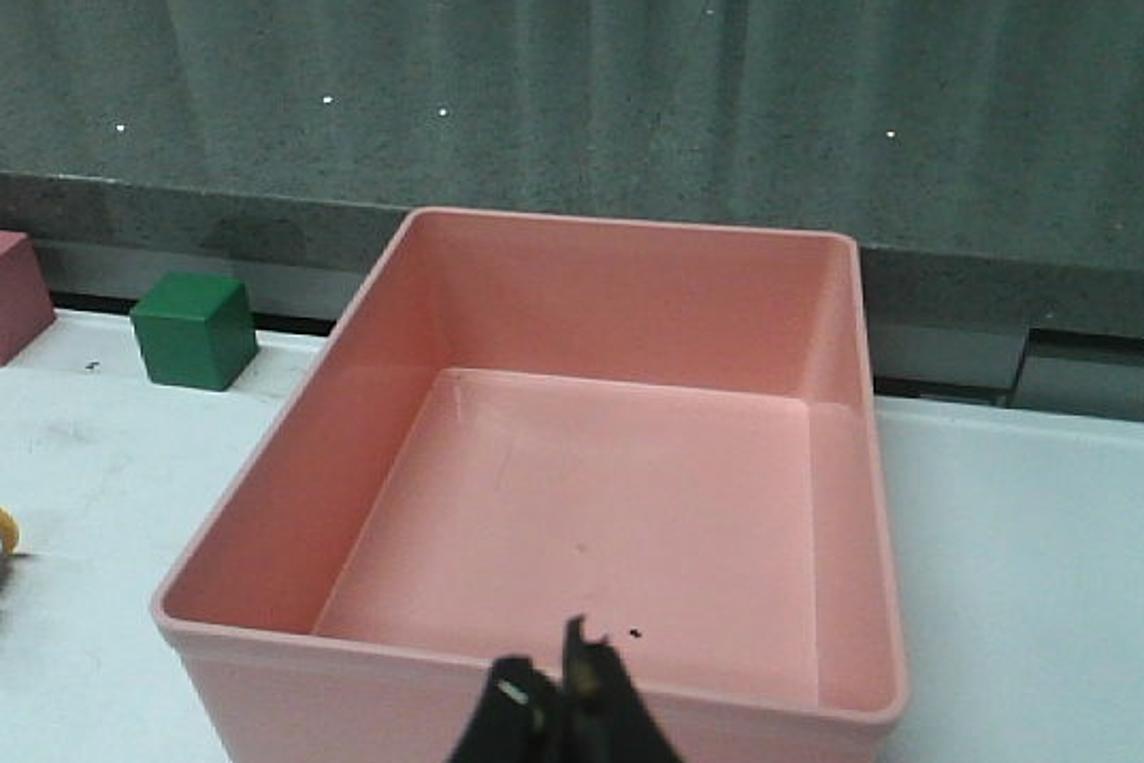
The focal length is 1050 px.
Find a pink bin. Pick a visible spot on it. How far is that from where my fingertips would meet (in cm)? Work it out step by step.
Where the fingertips would meet: pixel (565, 734), depth ≈ 11.7 cm
Pink bin: pixel (603, 418), depth ≈ 58.2 cm
Ahead = object depth - fingertip depth = 58.2 - 11.7 = 46.5 cm
Right of the fingertips ≈ 3.3 cm
Down from the fingertips ≈ -4.7 cm
Distance = √(ahead² + right² + down²) = √(46.5² + 3.3² + (-4.7)²) = 46.9 cm
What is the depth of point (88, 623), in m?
0.473
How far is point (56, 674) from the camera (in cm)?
45.1
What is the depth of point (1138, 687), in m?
0.439
